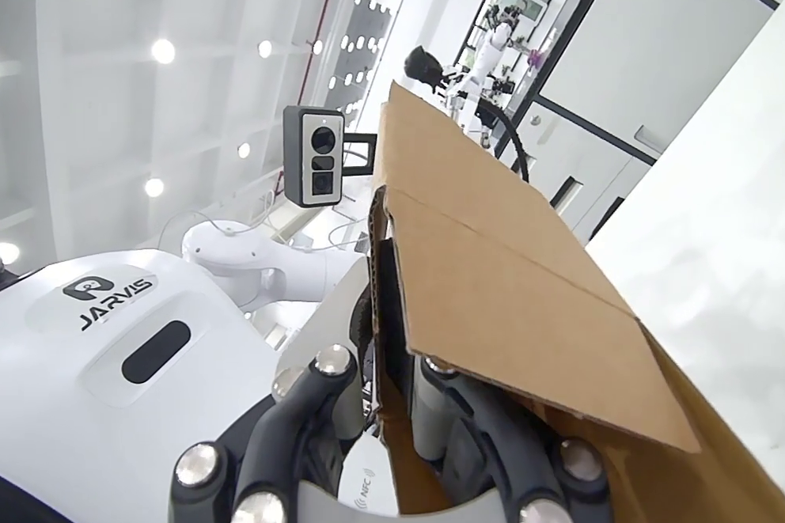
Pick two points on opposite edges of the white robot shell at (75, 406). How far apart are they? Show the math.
True span: about 21.9 cm
Edge pixels: (32, 503), (145, 251)
Apparent span = sqrt((145 - 32)^2 + (503 - 251)^2) = 276 px
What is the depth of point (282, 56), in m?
5.541
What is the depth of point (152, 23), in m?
3.509
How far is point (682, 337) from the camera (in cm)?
39.0
